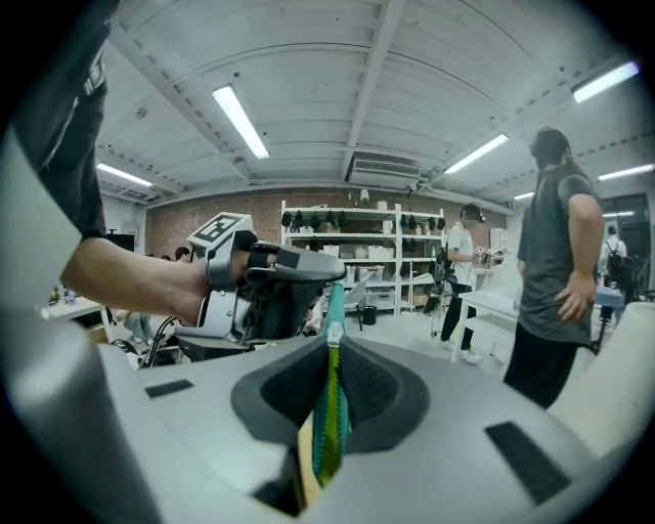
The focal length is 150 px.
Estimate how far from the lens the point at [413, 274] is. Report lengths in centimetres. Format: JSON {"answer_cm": 284.2}
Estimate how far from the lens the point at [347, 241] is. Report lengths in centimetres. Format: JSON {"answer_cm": 304.7}
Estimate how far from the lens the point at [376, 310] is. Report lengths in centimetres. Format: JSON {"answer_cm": 246.9}
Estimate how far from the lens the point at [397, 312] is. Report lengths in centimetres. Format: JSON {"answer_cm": 266.9}
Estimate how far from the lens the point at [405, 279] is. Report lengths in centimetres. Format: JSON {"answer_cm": 270.2}
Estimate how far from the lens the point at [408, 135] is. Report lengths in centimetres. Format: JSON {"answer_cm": 188.8}
